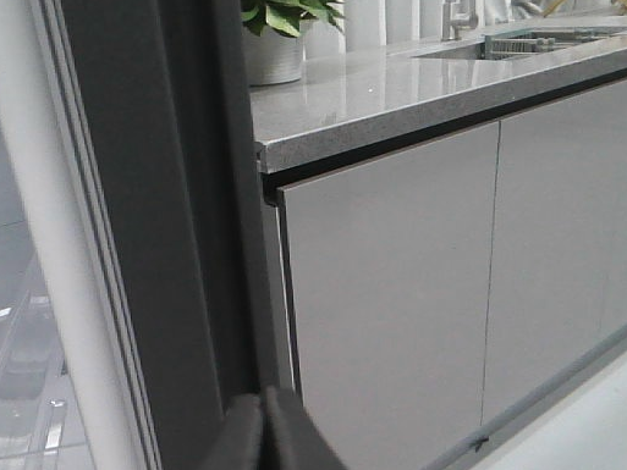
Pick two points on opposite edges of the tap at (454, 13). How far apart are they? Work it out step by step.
Physical span ~ 8.5 cm
Opposite edges: (442, 13), (476, 14)
Span in pixels = sqrt((476 - 442)**2 + (14 - 13)**2) = 34 px
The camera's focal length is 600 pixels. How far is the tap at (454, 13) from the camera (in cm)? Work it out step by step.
Distance = focal length * physical span / span in pixels = 600 * 8.5 / 34 = 150.0 cm
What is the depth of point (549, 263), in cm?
118.7
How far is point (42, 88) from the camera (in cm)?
18.5
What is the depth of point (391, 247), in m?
0.903
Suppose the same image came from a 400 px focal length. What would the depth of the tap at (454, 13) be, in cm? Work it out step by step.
Distance = focal length * physical span / span in pixels = 400 * 8.5 / 34 = 100.0 cm
